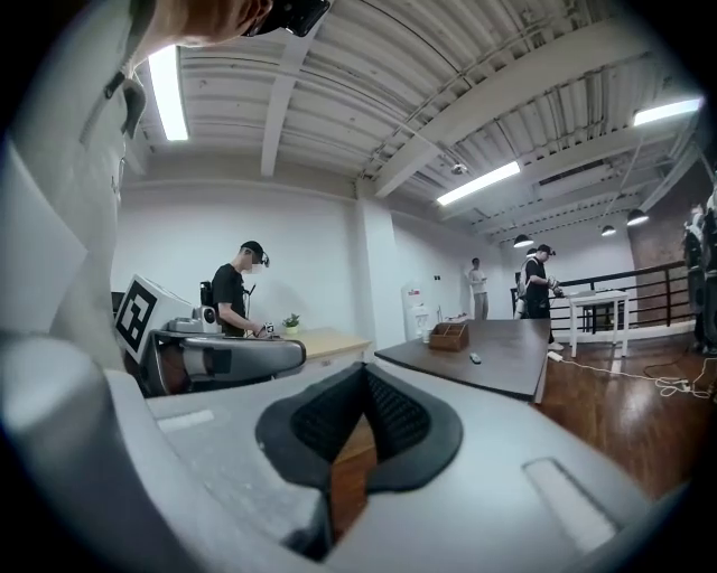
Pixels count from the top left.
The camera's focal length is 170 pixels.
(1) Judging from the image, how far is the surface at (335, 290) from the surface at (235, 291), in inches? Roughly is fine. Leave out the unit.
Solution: 50
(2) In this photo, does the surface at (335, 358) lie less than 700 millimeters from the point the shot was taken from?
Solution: no
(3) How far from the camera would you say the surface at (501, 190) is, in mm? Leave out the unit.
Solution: 2213
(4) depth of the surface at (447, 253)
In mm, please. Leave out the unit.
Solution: 3548
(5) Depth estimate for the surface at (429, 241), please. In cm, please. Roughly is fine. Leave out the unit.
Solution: 327
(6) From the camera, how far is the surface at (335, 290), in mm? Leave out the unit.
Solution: 2165
